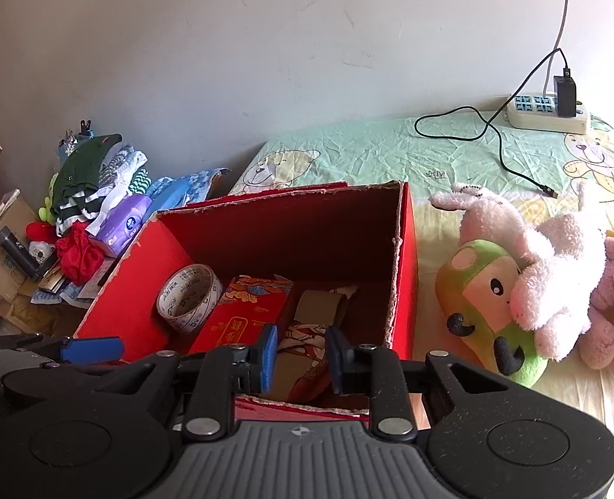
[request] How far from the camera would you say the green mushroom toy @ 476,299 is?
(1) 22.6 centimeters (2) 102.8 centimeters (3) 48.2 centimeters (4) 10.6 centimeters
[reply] (1) 22.6 centimeters
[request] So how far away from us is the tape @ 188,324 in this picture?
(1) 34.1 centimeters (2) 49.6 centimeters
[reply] (1) 34.1 centimeters
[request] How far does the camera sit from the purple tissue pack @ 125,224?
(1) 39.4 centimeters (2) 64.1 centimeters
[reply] (2) 64.1 centimeters
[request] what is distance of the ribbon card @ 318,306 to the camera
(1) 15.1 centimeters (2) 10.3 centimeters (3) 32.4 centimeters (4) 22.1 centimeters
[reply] (3) 32.4 centimeters
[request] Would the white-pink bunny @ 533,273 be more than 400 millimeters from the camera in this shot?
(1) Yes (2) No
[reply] (2) No
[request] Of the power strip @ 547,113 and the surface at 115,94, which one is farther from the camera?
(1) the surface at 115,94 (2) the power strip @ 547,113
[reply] (1) the surface at 115,94
